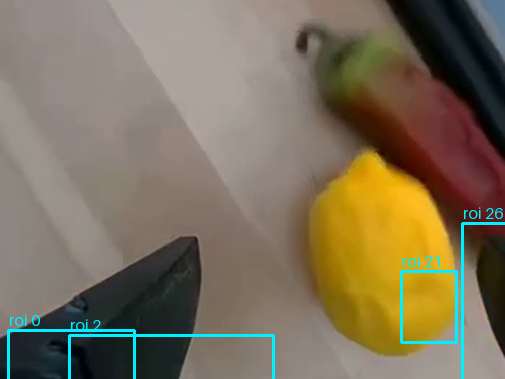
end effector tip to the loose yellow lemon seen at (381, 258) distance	4.5 cm
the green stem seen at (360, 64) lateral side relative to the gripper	Right
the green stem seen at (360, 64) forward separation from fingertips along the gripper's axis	7.7 cm
